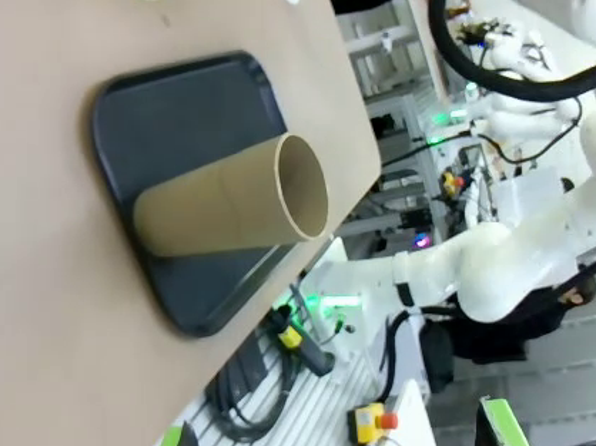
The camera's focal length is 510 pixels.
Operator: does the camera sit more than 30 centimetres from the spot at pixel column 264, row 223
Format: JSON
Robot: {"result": true}
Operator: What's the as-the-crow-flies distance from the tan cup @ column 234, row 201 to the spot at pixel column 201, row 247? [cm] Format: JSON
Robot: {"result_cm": 6.1}
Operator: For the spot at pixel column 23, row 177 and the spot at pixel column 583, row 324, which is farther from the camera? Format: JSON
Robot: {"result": "spot at pixel column 583, row 324"}
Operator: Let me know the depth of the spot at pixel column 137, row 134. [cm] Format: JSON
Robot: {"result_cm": 44.8}
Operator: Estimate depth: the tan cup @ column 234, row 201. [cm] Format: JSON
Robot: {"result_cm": 37.3}
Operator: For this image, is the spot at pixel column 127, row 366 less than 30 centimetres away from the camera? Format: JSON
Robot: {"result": false}
